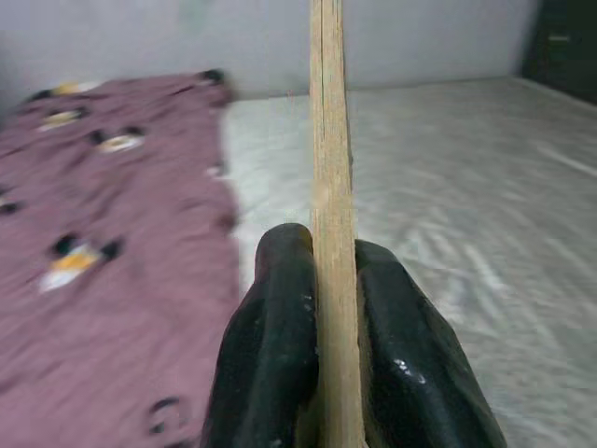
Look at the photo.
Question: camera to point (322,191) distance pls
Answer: 9.1 centimetres

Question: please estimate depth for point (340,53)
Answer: 10.9 centimetres

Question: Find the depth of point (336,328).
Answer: 7.3 centimetres

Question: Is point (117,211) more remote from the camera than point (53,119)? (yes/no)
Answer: no

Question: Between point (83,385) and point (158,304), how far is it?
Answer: 12.2 centimetres

